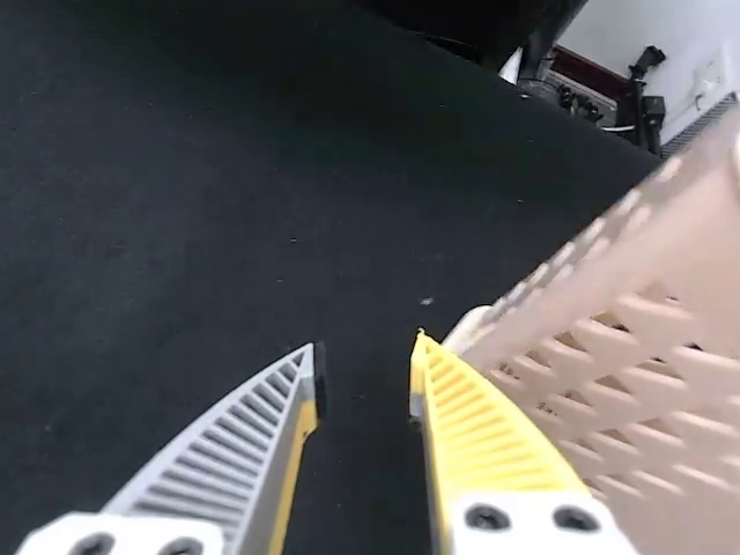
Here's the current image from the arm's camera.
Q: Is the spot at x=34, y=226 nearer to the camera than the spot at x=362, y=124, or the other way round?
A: spot at x=34, y=226
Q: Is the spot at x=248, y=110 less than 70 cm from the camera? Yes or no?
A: Yes
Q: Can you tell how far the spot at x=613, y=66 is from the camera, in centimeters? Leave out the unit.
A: 128.5
